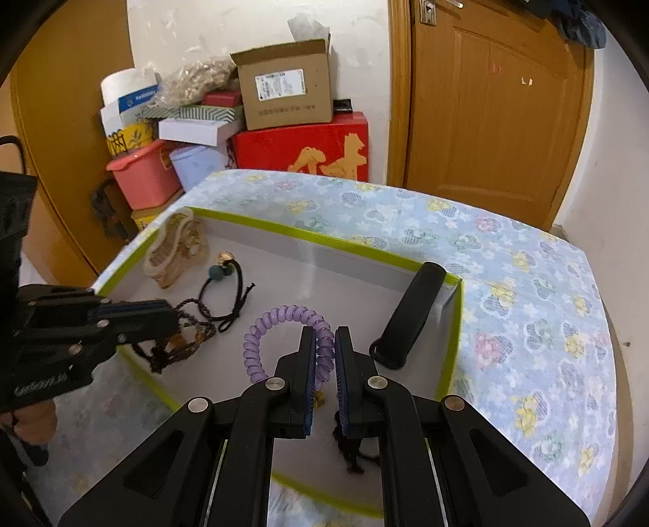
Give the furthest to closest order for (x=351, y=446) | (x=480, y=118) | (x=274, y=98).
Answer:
1. (x=480, y=118)
2. (x=274, y=98)
3. (x=351, y=446)

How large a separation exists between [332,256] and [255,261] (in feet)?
0.235

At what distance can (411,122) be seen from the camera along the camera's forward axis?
2.225 feet

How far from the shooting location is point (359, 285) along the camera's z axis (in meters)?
0.189

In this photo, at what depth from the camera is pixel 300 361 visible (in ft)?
0.297

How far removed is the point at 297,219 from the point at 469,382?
214 mm

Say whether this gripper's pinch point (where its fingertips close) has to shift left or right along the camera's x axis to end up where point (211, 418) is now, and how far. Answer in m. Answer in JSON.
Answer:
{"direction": "left", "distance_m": 0.036}

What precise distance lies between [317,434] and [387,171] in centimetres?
90.2

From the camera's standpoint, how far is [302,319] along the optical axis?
13.5cm

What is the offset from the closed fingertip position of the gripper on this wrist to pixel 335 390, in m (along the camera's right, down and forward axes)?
(0.006, 0.035, 0.009)

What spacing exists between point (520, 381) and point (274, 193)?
1.051 ft

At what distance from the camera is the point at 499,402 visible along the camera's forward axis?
117 millimetres

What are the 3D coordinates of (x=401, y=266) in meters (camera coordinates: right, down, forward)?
(0.054, -0.004, 0.168)

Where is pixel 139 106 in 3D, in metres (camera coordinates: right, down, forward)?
(-0.594, -0.535, 0.500)

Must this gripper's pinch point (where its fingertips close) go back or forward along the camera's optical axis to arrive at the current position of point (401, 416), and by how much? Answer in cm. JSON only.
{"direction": "back", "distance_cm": 6.8}

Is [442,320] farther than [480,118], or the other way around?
[480,118]

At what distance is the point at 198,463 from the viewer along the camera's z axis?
0.045 metres

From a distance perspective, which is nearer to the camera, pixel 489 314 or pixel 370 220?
pixel 489 314

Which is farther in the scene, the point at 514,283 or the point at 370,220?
the point at 370,220

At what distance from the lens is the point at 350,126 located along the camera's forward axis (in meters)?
0.599

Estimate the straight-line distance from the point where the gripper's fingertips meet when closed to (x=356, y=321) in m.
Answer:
0.046

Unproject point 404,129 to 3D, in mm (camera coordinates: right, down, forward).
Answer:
(270, -478, 709)

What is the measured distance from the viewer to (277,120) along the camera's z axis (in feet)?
1.953

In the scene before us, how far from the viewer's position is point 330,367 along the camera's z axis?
0.386 feet

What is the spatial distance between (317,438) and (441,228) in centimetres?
21.9

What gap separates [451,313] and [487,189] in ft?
3.101

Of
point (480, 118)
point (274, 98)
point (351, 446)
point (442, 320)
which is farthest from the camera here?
point (480, 118)
